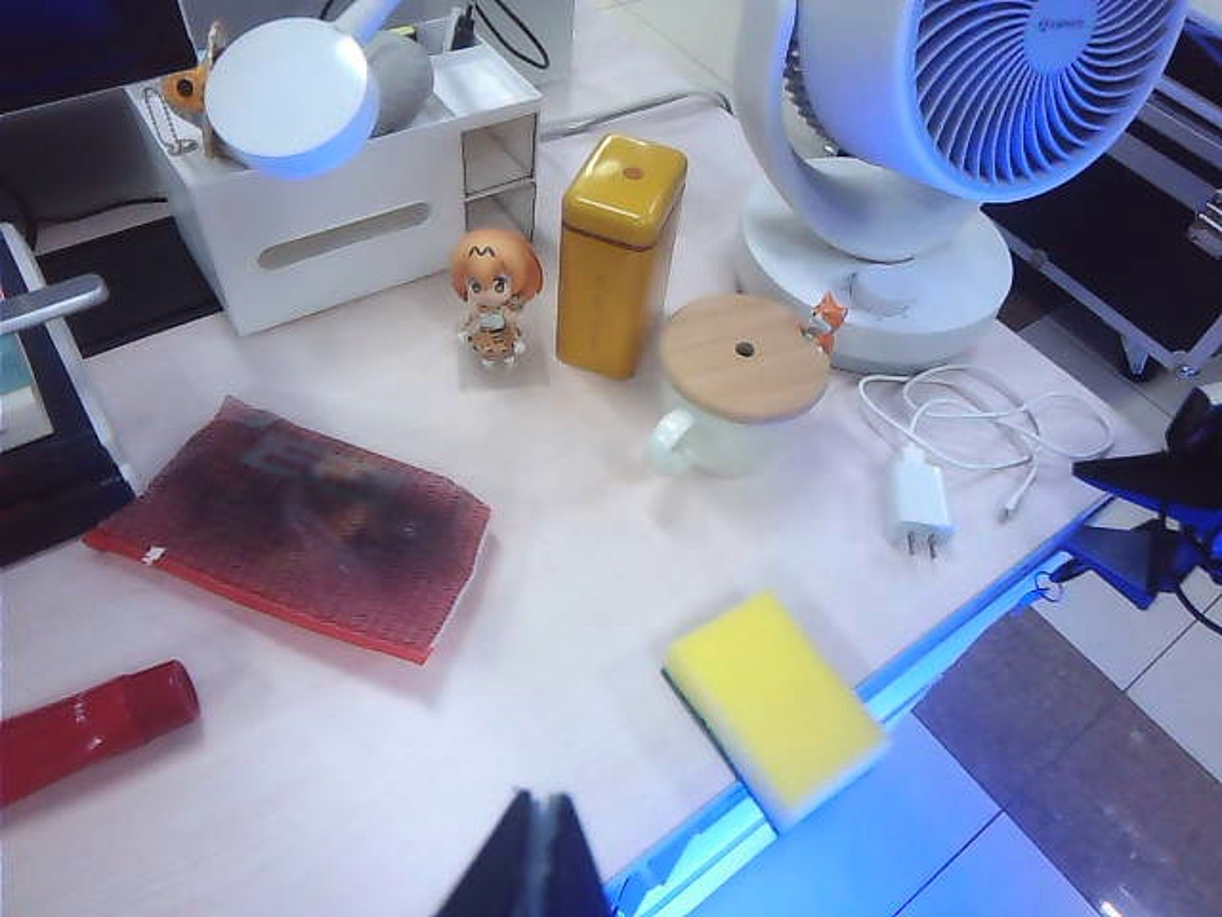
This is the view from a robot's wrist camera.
> Is the sponge more than 5 centimetres in width?
(A) No (B) Yes
B
> The sponge remains still. In the picture, must the yellow tin at <621, 201> travel down or up to get to it?
(A) down (B) up
A
